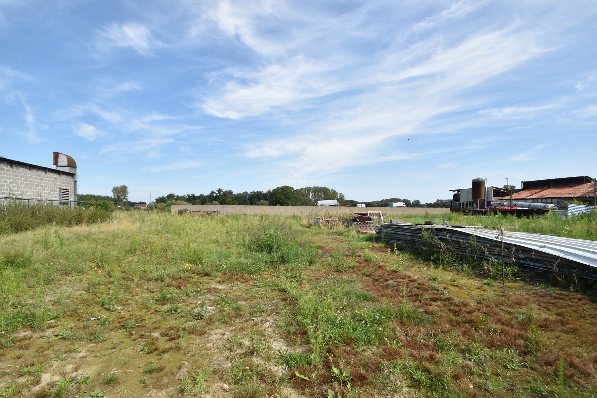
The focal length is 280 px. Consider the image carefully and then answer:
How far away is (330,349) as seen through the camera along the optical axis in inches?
129

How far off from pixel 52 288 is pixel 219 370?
4.75m

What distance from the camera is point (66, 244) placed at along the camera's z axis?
8.41 meters

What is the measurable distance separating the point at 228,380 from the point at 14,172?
837 inches

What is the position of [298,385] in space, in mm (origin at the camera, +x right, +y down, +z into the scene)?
(-2, 1761, 2693)

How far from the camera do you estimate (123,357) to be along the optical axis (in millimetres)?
3182

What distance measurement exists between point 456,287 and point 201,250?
252 inches

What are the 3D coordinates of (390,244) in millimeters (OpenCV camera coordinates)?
(3304, 1643, 10188)

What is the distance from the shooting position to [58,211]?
1277cm

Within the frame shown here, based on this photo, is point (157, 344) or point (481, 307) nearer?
point (157, 344)

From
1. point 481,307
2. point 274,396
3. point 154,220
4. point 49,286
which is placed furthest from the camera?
point 154,220

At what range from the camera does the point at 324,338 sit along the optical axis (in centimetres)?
349

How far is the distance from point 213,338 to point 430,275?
4842mm

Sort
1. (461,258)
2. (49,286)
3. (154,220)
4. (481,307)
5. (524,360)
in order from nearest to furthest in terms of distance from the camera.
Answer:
(524,360) → (481,307) → (49,286) → (461,258) → (154,220)

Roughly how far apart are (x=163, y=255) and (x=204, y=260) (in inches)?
66.8

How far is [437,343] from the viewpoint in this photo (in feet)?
10.9

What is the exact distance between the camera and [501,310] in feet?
13.7

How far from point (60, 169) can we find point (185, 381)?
84.6 ft

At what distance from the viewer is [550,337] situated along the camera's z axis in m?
3.39

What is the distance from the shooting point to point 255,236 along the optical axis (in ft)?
30.9

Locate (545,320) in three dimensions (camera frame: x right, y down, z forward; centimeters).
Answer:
(330, 162, 380)

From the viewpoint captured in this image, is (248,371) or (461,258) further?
(461,258)
